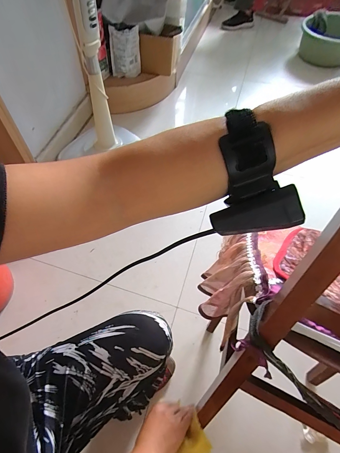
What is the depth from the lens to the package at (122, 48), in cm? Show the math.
Edge pixels: (124, 28), (127, 78)
Physical size across the view ≈ 24.9 cm
Apparent size = sqrt((127 - 124)^2 + (78 - 28)^2) = 50 px
Focal length ≈ 240 px
Depth = focal length * physical size / apparent size = 240 * 24.9 / 50 = 119.5 cm
